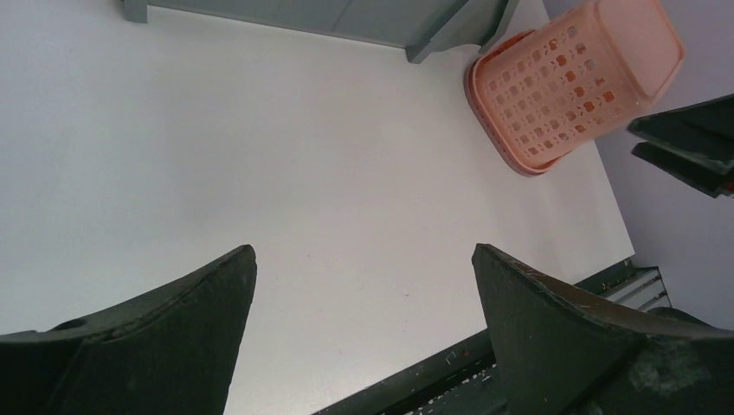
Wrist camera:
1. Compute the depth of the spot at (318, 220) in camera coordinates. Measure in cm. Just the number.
37.2
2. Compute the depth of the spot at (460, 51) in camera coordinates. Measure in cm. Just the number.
55.9
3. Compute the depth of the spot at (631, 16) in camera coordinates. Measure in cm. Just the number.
46.4
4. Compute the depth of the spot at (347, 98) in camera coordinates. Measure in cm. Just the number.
42.8
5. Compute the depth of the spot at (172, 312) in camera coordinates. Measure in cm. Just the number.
8.6
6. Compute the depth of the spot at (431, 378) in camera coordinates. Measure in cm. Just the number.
39.5
